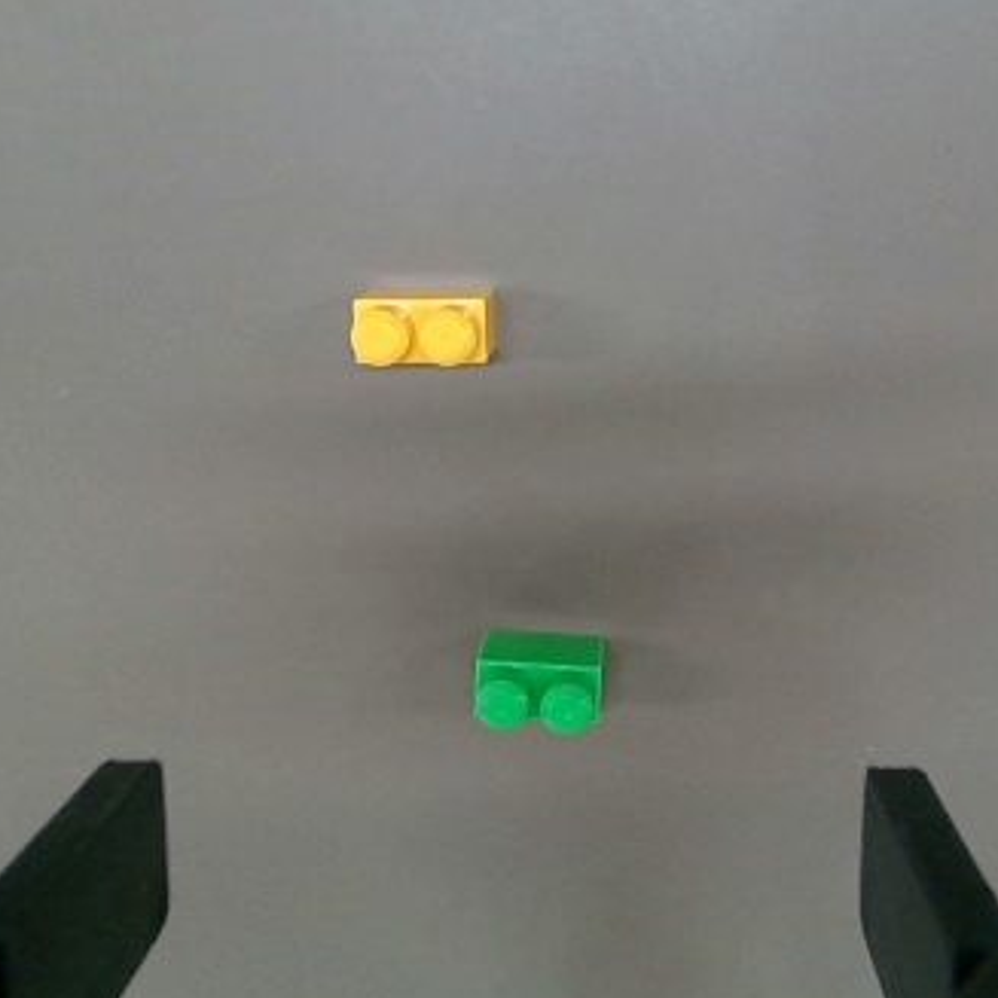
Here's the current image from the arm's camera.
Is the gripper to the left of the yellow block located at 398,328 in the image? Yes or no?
No
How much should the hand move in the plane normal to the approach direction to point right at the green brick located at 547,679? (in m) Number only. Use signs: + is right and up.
(-0.014, -0.140)
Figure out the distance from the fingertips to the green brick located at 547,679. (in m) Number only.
0.432
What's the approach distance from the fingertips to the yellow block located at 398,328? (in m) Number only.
0.389
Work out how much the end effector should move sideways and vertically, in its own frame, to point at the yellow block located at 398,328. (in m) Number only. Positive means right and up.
(-0.082, 0.035)
